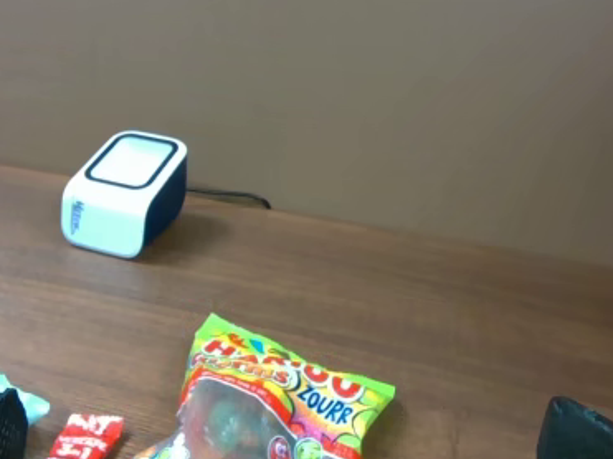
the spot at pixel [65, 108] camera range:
64 centimetres
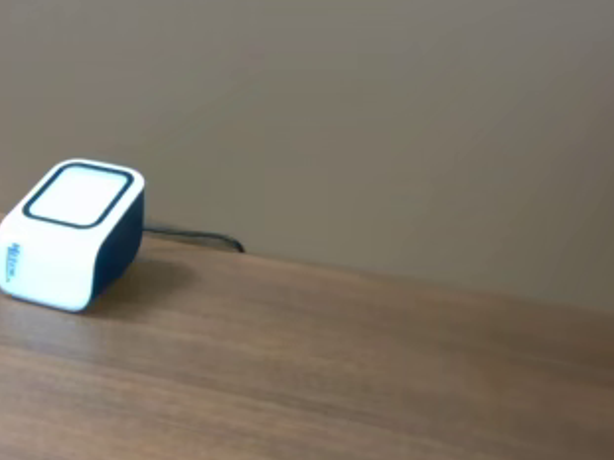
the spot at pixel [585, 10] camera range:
54 centimetres
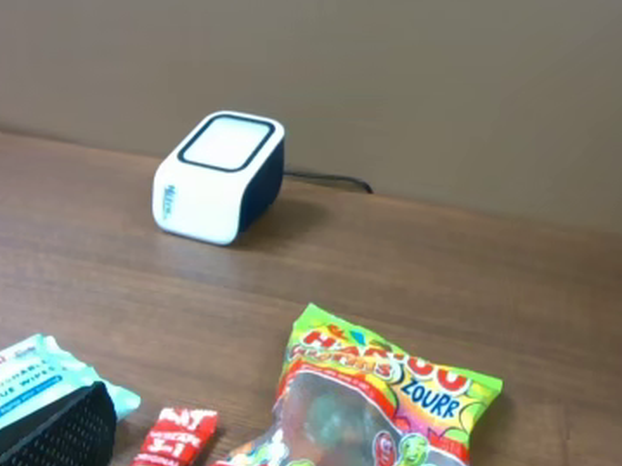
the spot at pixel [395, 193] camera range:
64 centimetres
